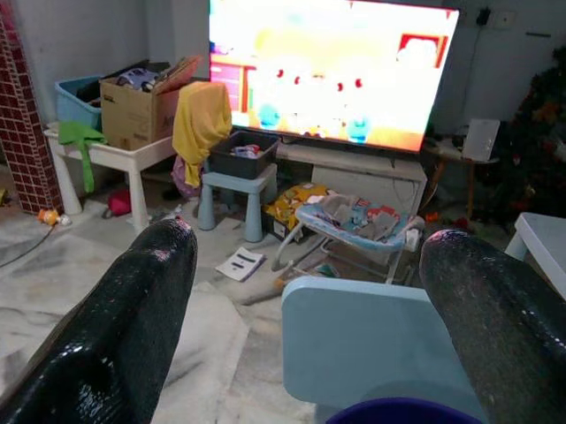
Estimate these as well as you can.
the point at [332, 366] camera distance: 0.5 metres.
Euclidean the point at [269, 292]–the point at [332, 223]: 0.3 metres.
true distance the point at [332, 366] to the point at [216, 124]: 1.3 metres.
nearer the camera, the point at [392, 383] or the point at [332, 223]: The point at [392, 383].
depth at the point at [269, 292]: 1.3 metres.
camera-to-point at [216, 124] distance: 1.5 metres.
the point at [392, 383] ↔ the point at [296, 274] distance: 0.9 metres.
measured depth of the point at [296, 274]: 1.4 metres.
